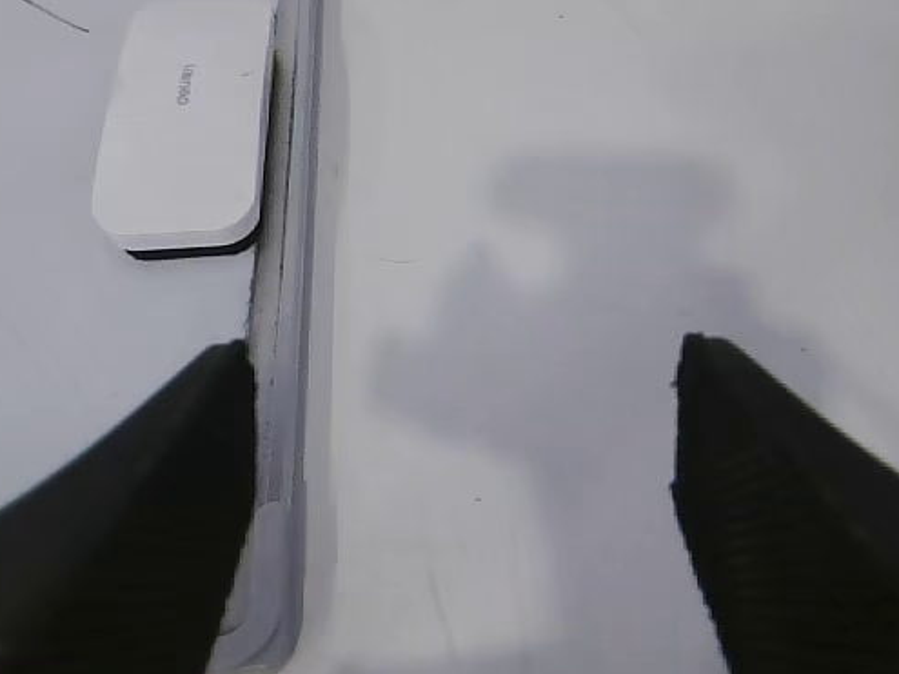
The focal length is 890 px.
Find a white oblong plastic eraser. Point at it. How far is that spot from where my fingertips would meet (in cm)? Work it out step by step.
Where the fingertips would meet: pixel (462, 397), depth ≈ 12.1 cm
White oblong plastic eraser: pixel (182, 144), depth ≈ 35.1 cm
Forward = object depth - fingertip depth = 35.1 - 12.1 = 23.0 cm
Right of the fingertips ≈ -11.2 cm
Down from the fingertips ≈ -5.1 cm
Total distance = sqrt(forward^2 + right^2 + down^2) = sqrt(23.0^2 + (-11.2)^2 + (-5.1)^2) = 26.1 cm
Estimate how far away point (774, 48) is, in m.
0.438
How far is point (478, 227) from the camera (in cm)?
37.3
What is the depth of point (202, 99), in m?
0.362
